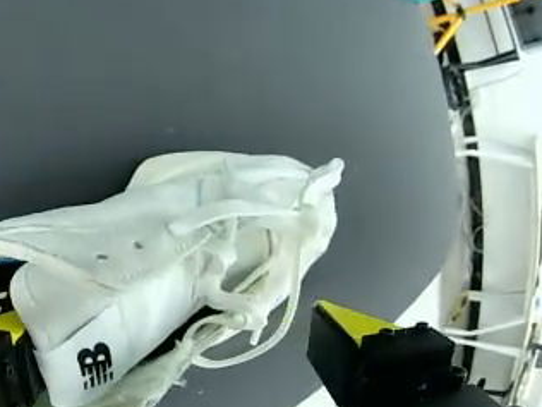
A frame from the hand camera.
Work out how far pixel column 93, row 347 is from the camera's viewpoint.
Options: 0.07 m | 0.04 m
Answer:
0.07 m
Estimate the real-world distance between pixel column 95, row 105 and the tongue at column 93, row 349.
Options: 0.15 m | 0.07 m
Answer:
0.15 m
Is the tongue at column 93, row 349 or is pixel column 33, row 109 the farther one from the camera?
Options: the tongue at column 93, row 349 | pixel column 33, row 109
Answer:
pixel column 33, row 109
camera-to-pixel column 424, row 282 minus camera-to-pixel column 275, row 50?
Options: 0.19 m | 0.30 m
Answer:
0.19 m
